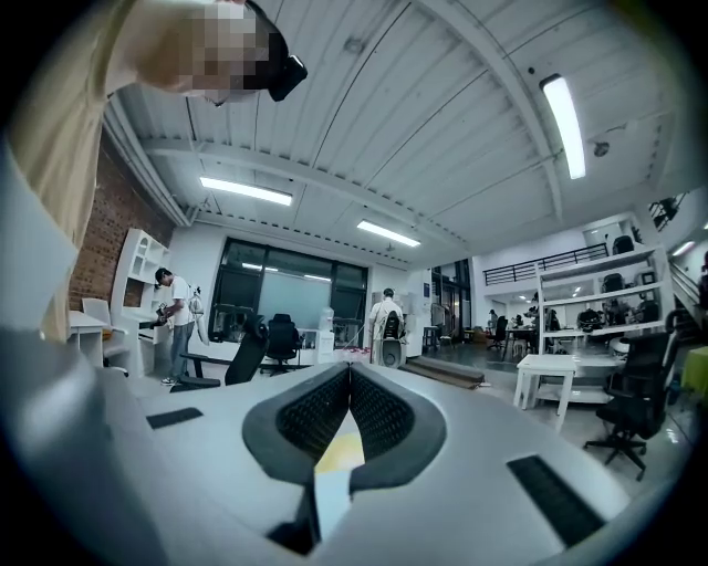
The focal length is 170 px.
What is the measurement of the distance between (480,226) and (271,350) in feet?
15.268

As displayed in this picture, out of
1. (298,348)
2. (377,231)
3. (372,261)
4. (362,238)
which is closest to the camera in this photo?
(377,231)

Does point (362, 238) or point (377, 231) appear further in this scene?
point (362, 238)

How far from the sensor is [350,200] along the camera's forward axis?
8.418 feet

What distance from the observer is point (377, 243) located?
4091 mm

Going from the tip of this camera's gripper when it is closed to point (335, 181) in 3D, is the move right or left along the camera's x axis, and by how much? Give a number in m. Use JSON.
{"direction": "left", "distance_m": 0.182}

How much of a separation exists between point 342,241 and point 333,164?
2376mm

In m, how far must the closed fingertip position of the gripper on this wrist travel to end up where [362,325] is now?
4.671

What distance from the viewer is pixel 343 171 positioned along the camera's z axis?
1.965 meters

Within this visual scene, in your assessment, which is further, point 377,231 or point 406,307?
point 406,307

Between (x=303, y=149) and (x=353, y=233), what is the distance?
2205 mm

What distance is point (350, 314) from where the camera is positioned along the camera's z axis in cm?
454.0

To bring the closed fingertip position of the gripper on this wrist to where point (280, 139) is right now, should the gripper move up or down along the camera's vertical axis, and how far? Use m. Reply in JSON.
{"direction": "up", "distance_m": 1.663}

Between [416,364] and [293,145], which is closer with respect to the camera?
[293,145]

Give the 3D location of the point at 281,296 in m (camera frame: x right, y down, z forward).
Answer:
(-1.658, 0.420, 3.843)

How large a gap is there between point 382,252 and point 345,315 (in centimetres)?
203.3

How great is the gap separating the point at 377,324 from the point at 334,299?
1.987 metres

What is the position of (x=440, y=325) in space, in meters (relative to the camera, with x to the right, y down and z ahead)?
(3.059, 1.551, 5.065)

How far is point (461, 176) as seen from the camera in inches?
66.64

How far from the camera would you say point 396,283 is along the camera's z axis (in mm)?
4935

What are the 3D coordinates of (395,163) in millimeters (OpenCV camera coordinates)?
(551, -1412, 1727)

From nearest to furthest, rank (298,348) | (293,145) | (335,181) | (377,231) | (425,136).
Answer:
(425,136), (293,145), (335,181), (377,231), (298,348)

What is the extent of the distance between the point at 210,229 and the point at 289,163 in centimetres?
276.5

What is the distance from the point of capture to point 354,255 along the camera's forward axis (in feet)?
14.480

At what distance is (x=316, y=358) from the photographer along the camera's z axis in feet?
10.675

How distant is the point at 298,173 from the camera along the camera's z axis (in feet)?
5.969

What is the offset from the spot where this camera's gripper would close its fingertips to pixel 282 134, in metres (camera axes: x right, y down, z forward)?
(-0.742, -1.675, 1.313)
